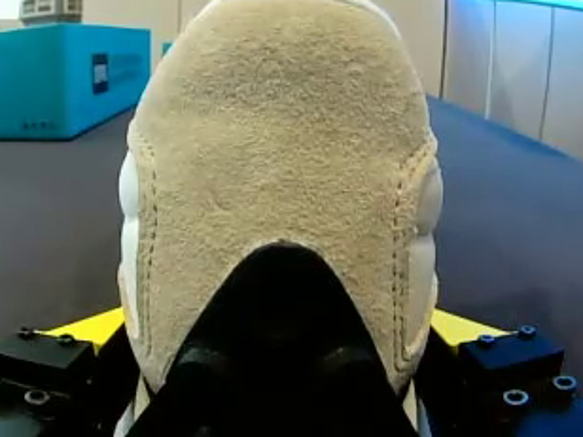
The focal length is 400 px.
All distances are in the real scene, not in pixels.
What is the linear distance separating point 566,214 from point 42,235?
1.256 feet

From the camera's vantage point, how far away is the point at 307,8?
8.3cm

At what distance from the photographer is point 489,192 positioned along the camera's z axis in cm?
31.7

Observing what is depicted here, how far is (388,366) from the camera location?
0.293 feet

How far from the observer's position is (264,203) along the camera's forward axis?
0.288ft

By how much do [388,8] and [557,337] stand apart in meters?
2.21

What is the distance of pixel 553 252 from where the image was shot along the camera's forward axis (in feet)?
0.71

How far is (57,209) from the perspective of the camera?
25.3 centimetres

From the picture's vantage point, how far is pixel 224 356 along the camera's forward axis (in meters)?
0.07

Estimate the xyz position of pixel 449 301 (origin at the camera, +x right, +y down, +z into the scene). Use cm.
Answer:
(7.5, 4.2, 18.0)

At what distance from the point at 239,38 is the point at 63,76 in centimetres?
41.1

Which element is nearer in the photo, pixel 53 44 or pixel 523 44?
pixel 53 44

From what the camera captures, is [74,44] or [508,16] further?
[508,16]

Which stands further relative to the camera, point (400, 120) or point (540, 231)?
point (540, 231)

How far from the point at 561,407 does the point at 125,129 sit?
0.52 metres

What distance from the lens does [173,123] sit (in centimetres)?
8.7

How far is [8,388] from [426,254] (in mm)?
105

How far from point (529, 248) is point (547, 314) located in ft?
0.24

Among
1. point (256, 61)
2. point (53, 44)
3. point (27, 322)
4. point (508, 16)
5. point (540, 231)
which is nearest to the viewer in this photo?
point (256, 61)

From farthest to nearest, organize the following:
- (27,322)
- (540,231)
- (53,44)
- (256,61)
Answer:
1. (53,44)
2. (540,231)
3. (27,322)
4. (256,61)

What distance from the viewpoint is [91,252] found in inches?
8.11

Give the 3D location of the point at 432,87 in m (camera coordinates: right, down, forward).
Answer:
(0.819, -0.728, 2.111)

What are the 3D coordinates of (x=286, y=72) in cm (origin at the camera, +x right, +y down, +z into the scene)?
(-0.1, -3.2, 8.5)
